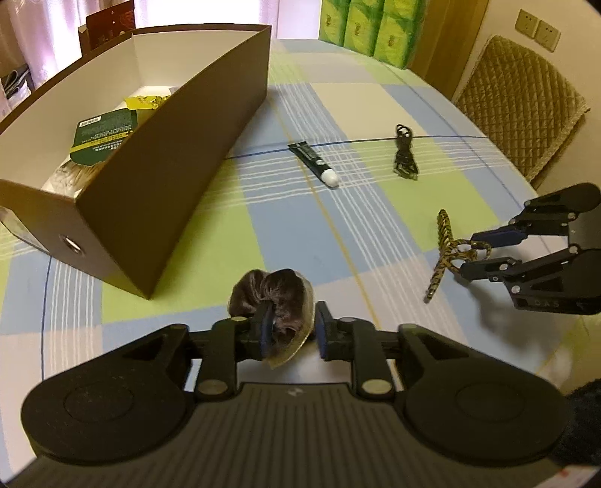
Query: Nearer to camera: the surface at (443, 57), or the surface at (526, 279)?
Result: The surface at (526, 279).
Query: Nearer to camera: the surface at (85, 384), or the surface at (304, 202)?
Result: The surface at (85, 384).
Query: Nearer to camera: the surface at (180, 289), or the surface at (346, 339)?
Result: The surface at (346, 339).
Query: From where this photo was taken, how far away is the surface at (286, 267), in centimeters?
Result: 22.9 cm.
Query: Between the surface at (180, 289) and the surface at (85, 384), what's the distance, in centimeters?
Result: 16.5 cm.
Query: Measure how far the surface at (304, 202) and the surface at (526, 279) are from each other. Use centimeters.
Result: 21.2 cm.
